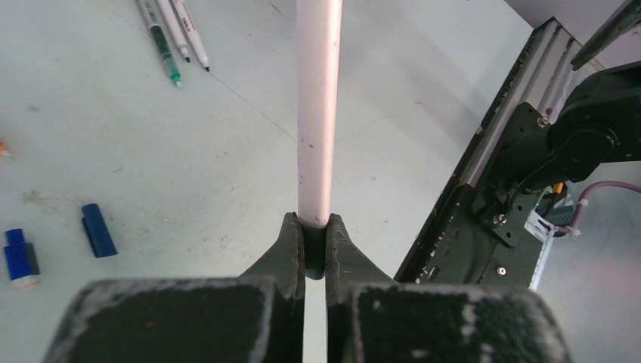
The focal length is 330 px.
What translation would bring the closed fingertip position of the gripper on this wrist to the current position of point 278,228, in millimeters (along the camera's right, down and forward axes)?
(-36, 23, 136)

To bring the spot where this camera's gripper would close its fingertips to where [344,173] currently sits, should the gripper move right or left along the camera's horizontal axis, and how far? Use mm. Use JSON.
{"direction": "right", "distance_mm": 24}

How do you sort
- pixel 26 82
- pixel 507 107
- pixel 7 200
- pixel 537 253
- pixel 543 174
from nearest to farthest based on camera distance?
1. pixel 7 200
2. pixel 26 82
3. pixel 543 174
4. pixel 537 253
5. pixel 507 107

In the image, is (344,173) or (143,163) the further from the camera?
(344,173)

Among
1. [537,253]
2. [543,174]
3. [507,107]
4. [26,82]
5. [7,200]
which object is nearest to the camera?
[7,200]

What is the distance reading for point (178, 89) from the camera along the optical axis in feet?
0.951

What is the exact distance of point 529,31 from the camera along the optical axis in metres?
0.502

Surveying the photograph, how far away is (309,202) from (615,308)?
0.476 metres

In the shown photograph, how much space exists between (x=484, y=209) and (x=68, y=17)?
0.440 m

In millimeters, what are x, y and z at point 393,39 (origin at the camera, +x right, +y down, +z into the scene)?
(87, -176, 398)

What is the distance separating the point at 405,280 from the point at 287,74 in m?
0.237

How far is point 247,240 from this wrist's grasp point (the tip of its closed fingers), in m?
0.142

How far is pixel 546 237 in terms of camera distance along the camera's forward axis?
386mm

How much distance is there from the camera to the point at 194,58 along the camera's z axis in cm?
30.3

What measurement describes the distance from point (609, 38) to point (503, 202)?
244mm

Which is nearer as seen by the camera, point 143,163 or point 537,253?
point 143,163

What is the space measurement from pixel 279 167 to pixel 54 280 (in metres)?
0.185

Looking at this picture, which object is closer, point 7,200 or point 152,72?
point 7,200

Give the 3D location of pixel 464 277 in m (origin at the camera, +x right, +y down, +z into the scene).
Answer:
(0.146, 0.098, 0.332)

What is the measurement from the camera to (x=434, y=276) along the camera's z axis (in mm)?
320

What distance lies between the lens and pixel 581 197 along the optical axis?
425 mm

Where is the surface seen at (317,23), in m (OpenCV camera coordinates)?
(-0.002, -0.043, 0.087)

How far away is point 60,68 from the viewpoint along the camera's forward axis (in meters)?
0.262

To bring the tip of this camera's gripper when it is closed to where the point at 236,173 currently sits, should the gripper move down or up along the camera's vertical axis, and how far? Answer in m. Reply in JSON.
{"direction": "up", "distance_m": 0.025}

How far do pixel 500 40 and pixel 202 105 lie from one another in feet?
1.420

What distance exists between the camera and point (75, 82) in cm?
26.3

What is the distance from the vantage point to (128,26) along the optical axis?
291mm
